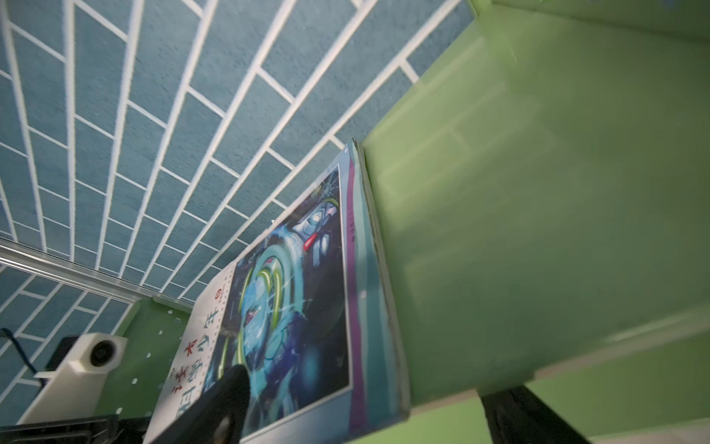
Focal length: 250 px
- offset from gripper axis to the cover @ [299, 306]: left by 38 mm, then down by 22 mm
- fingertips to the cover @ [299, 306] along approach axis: 57 mm
